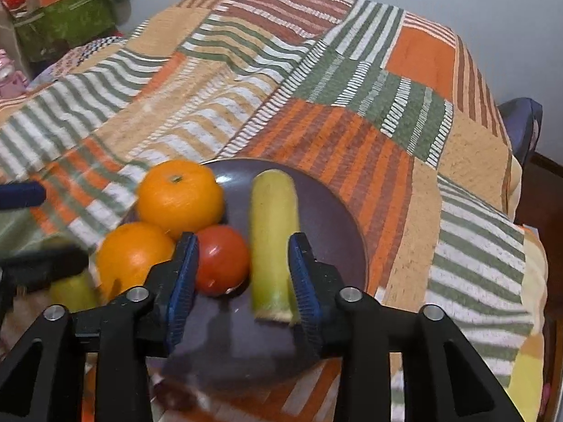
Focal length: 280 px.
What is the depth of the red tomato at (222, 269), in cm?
18.1
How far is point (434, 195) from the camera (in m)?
0.227
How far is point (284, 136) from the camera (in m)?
0.280
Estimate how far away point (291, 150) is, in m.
0.276
